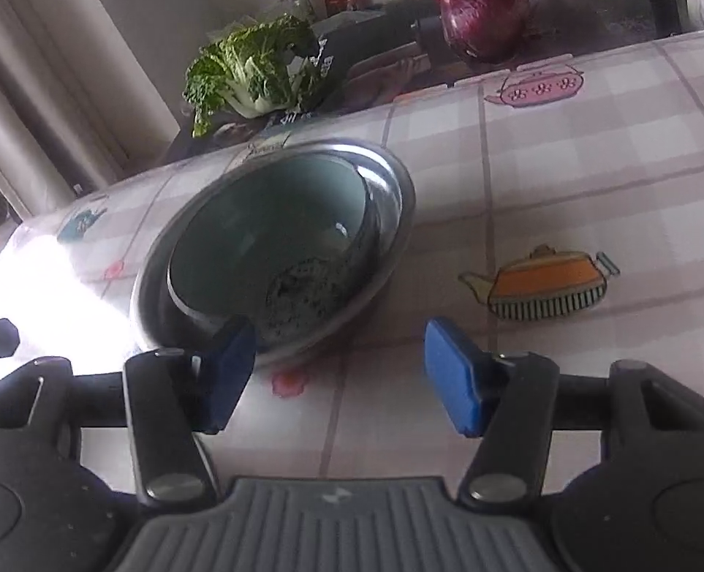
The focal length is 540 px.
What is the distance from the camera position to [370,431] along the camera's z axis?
0.792 feet

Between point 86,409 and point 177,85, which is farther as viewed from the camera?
point 177,85

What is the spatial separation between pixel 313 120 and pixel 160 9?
1420 mm

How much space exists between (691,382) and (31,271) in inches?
21.36

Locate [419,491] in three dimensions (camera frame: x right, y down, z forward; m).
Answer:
(0.008, 0.024, 0.061)

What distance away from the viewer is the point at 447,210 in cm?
31.3

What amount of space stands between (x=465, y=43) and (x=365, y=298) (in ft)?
1.131

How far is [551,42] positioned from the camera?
1.561 feet

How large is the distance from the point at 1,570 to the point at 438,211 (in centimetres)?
29.7

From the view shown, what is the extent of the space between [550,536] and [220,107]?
0.612 metres

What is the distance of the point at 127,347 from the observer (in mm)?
344

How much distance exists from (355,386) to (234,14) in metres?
2.023

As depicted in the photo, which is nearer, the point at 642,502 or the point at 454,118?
the point at 642,502

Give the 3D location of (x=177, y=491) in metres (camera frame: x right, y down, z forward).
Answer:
(-0.020, 0.025, 0.060)

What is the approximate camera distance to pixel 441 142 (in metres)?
0.360

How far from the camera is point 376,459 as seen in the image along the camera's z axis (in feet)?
0.757

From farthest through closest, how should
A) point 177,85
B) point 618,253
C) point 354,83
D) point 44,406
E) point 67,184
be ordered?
point 177,85 > point 67,184 > point 354,83 > point 618,253 > point 44,406

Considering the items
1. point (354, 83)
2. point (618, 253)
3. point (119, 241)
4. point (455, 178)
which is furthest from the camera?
point (354, 83)

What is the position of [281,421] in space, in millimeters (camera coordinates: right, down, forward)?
(-34, 67, 262)

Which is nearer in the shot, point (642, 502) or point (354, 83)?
point (642, 502)

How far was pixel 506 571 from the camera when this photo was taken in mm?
48

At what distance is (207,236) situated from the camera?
0.301m

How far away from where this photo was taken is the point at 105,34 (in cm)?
142.9
